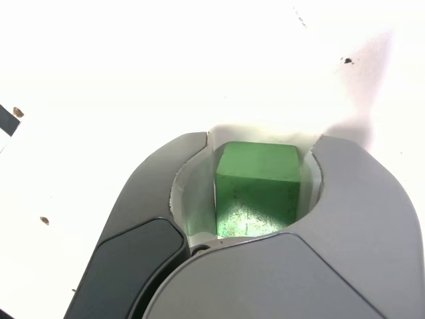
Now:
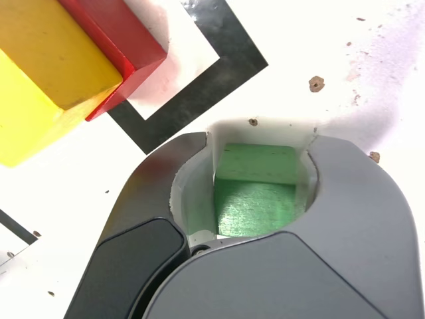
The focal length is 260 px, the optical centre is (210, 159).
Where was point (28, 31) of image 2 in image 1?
out of view
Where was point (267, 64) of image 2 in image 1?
out of view
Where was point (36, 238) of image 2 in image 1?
[18, 121]
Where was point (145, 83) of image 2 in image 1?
out of view
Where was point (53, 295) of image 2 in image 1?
[47, 223]
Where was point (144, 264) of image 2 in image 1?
on the gripper
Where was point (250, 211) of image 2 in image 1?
out of view
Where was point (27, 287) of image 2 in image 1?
[15, 214]
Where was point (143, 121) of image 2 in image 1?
out of view
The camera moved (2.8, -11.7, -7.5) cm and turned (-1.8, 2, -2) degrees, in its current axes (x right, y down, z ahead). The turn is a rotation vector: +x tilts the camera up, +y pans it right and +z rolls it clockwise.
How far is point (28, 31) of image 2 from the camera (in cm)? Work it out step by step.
Match in image 1: out of view, so can't triangulate
Estimated depth ≈ 8.0 cm
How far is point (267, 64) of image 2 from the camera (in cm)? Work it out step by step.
Match in image 1: out of view, so can't triangulate
Estimated depth ≈ 13.4 cm
